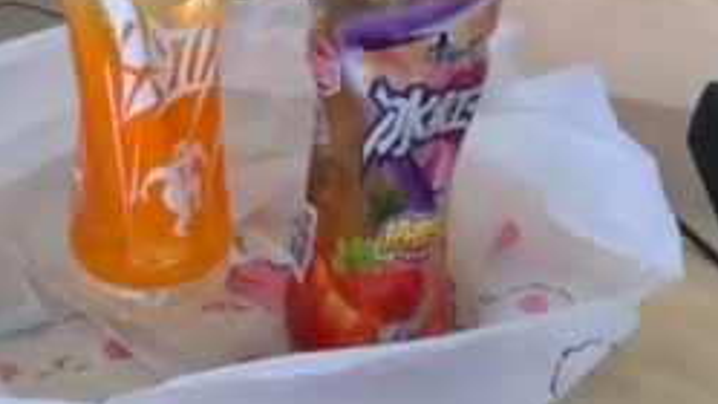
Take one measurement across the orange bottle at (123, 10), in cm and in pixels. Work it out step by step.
Real size ≈ 5.9 cm
Opposite edges: (64, 10), (229, 10)
Size in the image = 229 - 64 = 165 px
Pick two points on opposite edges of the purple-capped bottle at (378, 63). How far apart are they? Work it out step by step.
Real size ≈ 5.9 cm
Opposite edges: (310, 57), (489, 73)
Size in the image = √((489 - 310)² + (73 - 57)²) = 180 px
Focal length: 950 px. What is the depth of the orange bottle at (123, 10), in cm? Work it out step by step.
Depth = focal length × real size / size in the image = 950 × 5.9 / 165 = 34.0 cm
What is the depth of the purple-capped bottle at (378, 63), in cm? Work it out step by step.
Depth = focal length × real size / size in the image = 950 × 5.9 / 180 = 31.1 cm
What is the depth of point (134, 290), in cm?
38.3
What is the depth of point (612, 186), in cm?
37.6
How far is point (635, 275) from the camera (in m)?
0.368
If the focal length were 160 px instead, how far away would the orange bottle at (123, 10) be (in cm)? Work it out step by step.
Depth = focal length × real size / size in the image = 160 × 5.9 / 165 = 5.7 cm
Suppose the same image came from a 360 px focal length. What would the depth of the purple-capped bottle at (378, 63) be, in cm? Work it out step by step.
Depth = focal length × real size / size in the image = 360 × 5.9 / 180 = 11.8 cm
